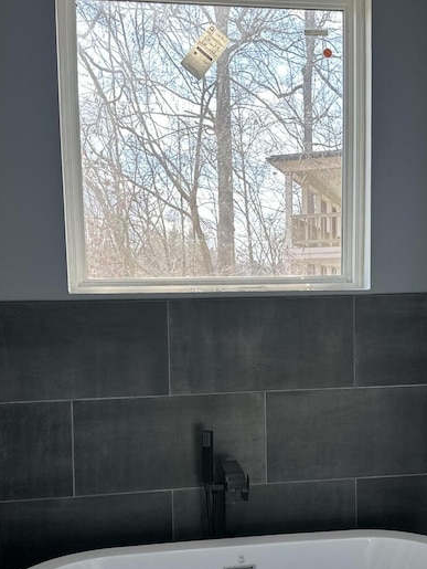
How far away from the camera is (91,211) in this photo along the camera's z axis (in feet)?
8.00

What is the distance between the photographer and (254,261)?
2.53 m

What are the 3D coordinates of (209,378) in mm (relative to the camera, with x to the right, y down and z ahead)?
(-17, 363, 2392)

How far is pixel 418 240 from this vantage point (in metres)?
2.52

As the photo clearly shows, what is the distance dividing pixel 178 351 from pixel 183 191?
0.63 metres

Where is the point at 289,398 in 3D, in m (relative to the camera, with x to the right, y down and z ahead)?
(0.30, 0.45, 2.44)

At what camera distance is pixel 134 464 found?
2.35 metres

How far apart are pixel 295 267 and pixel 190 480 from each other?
3.09 feet

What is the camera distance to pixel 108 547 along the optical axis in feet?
7.60

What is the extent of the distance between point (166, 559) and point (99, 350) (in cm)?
79

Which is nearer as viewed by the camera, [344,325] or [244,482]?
[244,482]

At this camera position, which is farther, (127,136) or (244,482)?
(127,136)

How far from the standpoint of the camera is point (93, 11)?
244 centimetres

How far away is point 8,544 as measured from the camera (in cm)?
227

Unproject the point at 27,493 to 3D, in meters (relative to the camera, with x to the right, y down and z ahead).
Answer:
(-0.70, 0.78, 2.28)

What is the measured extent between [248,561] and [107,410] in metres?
0.76

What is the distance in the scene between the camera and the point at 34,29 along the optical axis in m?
2.31

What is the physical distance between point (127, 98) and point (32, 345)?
100 centimetres

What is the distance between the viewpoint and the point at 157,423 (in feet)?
7.74

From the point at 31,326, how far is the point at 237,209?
92 cm

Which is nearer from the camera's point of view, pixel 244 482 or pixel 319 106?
pixel 244 482
